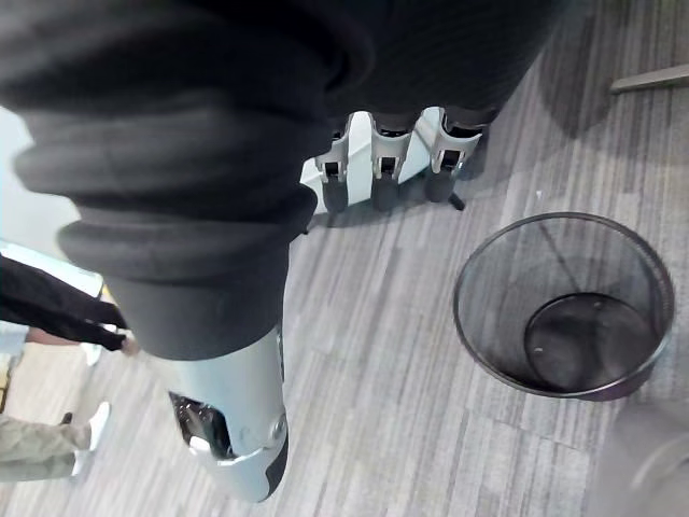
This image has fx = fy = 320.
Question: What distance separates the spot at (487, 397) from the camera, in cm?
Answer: Approx. 62.9 centimeters

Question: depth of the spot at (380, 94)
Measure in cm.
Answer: Approx. 8.3 centimeters

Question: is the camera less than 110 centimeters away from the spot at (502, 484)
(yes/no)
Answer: Yes

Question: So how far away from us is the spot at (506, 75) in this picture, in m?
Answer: Approx. 0.085 meters

